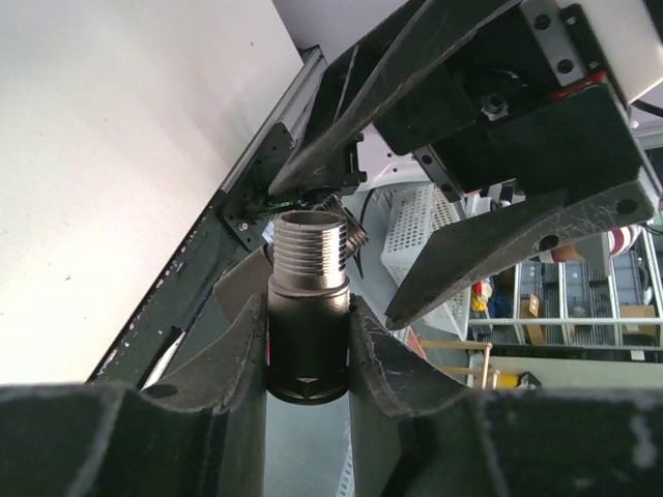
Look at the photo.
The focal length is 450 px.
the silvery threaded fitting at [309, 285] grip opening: 2.2 centimeters
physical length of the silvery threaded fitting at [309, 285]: 5.3 centimeters
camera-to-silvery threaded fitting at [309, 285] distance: 11.7 centimeters
